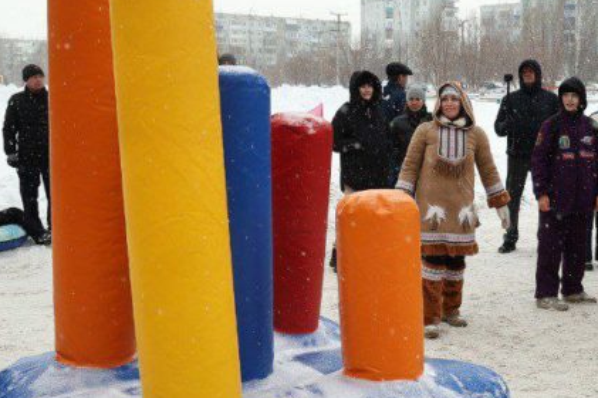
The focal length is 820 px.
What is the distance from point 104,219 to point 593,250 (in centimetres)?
711

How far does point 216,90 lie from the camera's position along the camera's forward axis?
9.06 ft

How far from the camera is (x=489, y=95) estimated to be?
44.3 m

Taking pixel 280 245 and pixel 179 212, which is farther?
pixel 280 245

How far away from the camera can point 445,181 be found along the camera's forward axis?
20.6 ft

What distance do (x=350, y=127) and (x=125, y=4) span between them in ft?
17.8

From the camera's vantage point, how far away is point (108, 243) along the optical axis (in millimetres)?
3238

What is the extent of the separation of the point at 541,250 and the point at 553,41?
47189mm

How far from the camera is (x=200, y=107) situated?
2700 millimetres

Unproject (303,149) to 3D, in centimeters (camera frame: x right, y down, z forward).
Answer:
(3, -20, 342)

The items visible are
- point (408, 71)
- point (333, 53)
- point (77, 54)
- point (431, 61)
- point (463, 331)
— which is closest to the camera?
point (77, 54)

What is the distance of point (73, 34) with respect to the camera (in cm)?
314

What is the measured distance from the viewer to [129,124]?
2686mm

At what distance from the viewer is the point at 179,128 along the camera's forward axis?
2670mm

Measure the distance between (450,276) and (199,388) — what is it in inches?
155

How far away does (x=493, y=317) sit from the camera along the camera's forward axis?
256 inches

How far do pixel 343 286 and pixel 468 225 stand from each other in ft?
10.7

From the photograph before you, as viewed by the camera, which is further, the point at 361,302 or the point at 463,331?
the point at 463,331

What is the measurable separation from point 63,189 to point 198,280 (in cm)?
81

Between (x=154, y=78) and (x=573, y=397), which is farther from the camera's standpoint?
(x=573, y=397)

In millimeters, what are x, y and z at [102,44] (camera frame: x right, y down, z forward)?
(-682, -551, 3132)

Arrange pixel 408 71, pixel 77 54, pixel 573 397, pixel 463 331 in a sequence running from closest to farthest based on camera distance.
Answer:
pixel 77 54, pixel 573 397, pixel 463 331, pixel 408 71

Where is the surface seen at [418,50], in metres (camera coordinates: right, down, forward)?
(7.28, -9.03, 49.54)
